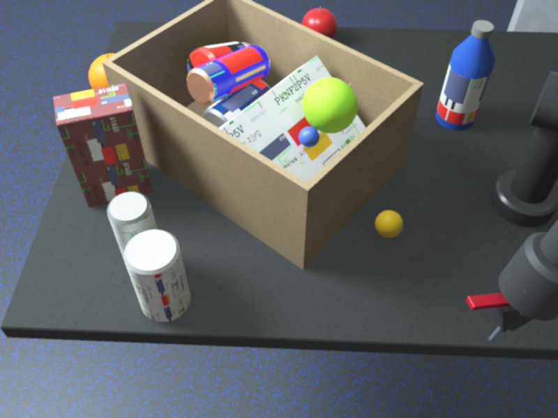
In camera coordinates, the can located at column 227, row 74 has a depth of 32.9 inches.
In this image, the depth of the ball located at column 388, row 223 is roughly 32.7 inches.
The nearer to the camera, of pixel column 362, row 378 and the bottle located at column 466, row 79, is the bottle located at column 466, row 79.
The box located at column 103, row 143 sits 31.9 inches from the camera.
